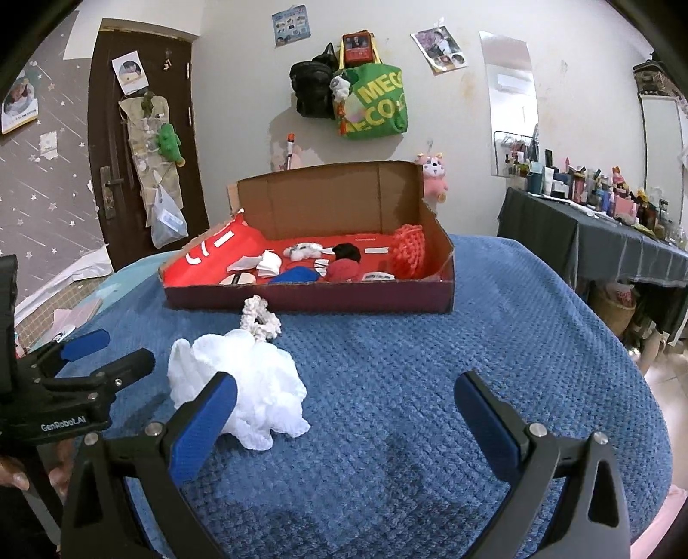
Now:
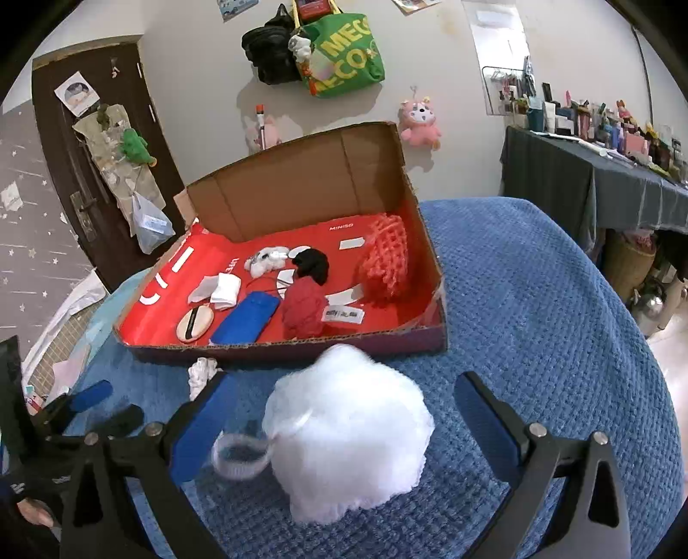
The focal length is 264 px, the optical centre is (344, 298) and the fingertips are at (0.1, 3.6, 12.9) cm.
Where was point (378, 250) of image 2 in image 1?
[405, 243]
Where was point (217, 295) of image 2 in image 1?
[264, 264]
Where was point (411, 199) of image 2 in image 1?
[429, 217]
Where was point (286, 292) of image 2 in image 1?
[327, 267]
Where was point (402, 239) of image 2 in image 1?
[422, 240]
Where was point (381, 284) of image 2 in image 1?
[405, 266]
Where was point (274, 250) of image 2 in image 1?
[311, 244]
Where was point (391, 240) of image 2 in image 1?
[415, 239]
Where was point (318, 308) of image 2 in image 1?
[359, 273]
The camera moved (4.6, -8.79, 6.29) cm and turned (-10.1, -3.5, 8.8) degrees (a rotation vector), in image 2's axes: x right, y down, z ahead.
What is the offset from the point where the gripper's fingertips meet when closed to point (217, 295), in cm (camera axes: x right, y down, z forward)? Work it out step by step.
In image 1: (264, 264)
Lens distortion: small
With the camera's turn undone = (264, 264) rotated by (10.1, 3.5, -8.8) degrees = (271, 228)
Disparity in y = 228 - 295 = -67 px
Pixels from centre = 228 - 298 = -70 px
Depth = (focal length * move down - pixels from centre * move ahead) / disparity = (264 * (-8.79) - (-70) * 6.29) / (-67) = (-2320.56 - (-440.3)) / (-67) = -1880.26 / (-67) = 28.1 cm
Right of the camera ≈ -14.7 cm
Down from the camera ≈ -0.3 cm
From the fingertips = (right, down, depth) - fingertips = (-14.7, -0.3, 28.1) - (0.1, 3.6, 12.9) = (-14.8, -3.9, 15.2) cm
Would the fingertips close on that exact spot? no
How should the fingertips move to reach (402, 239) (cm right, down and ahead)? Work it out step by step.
In image 1: (422, 240)
Lens distortion: small
With the camera's turn undone = (422, 240) rotated by (10.1, 3.5, -8.8) degrees = (431, 173)
Disparity in y = 173 - 239 = -66 px
Pixels from centre = 173 - 298 = -125 px
Depth = (focal length * move down - pixels from centre * move ahead) / disparity = (264 * (-8.79) - (-125) * 6.29) / (-66) = (-2320.56 - (-786.25)) / (-66) = -1534.31 / (-66) = 23.2 cm
Right of the camera ≈ 5.3 cm
Down from the camera ≈ -5.4 cm
From the fingertips = (right, down, depth) - fingertips = (5.3, -5.4, 23.2) - (0.1, 3.6, 12.9) = (5.2, -9.0, 10.3) cm
Would the fingertips close on that exact spot? no
